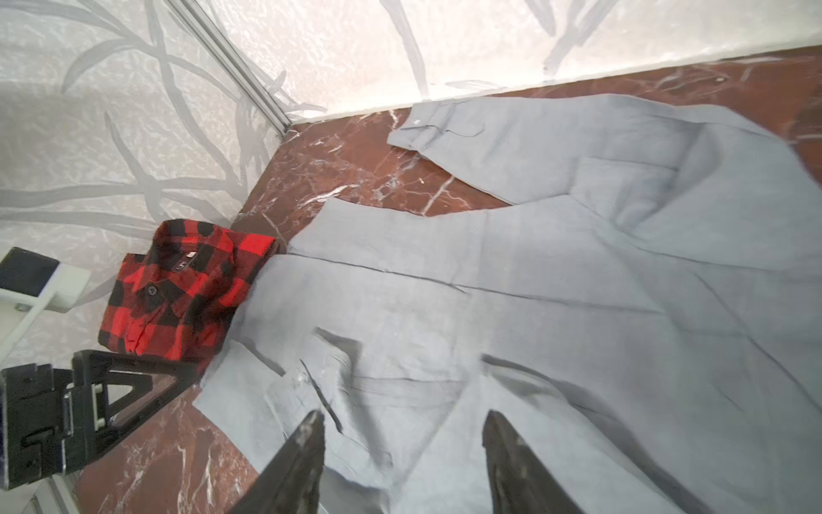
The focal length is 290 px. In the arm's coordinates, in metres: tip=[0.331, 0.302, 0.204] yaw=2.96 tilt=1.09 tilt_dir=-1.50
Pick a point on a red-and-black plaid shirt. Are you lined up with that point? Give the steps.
Red-and-black plaid shirt: pixel (181, 288)
Going straight down, the gripper lands at: (494, 441)
Gap right in the picture ≈ -0.383 m
Gap up in the picture ≈ 0.178 m
Picture right, in the arm's axes = (cos(yaw), sin(yaw)) = (cos(2.96), sin(2.96)) = (-0.984, 0.181)
Picture up, in the arm's axes = (-sin(yaw), cos(yaw)) = (-0.181, -0.984)
Move = gap right * picture right + gap up * picture up = -0.383 * (-0.984, 0.181) + 0.178 * (-0.181, -0.984) = (0.345, -0.244) m
Target = tip + move = (0.331, 0.302) + (0.345, -0.244) = (0.676, 0.058) m
Distance to move = sqrt(0.345^2 + (-0.244)^2) = 0.423 m
Lined up (within 0.02 m)? 0.423 >= 0.02, so no
